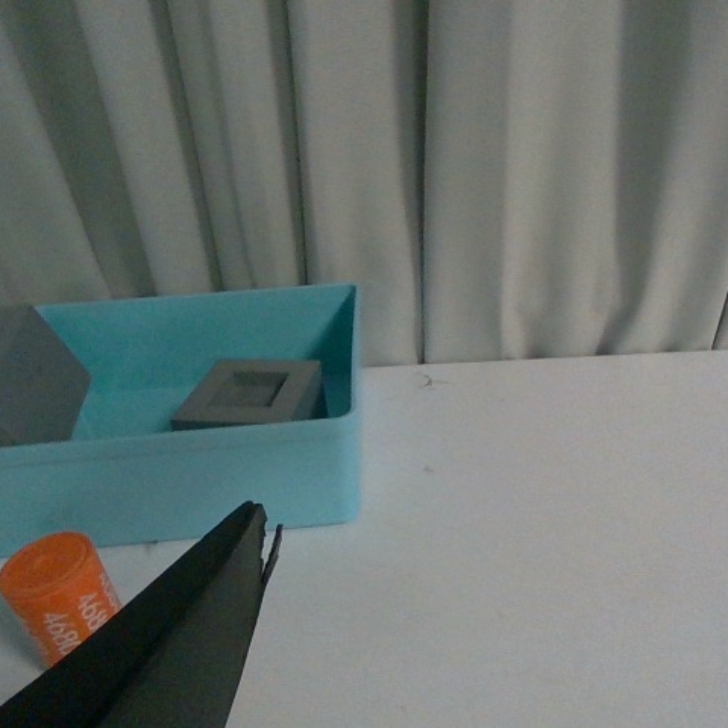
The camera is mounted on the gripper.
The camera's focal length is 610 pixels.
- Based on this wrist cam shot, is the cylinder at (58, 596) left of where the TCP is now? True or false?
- True.
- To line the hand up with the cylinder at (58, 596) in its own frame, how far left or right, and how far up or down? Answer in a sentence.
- To line the gripper up with the cylinder at (58, 596) in its own frame, it should move 20.5 cm left and 18.9 cm down.
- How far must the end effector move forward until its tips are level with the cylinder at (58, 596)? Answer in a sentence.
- The approach depth from the fingertips to the cylinder at (58, 596) is about 13.4 cm.
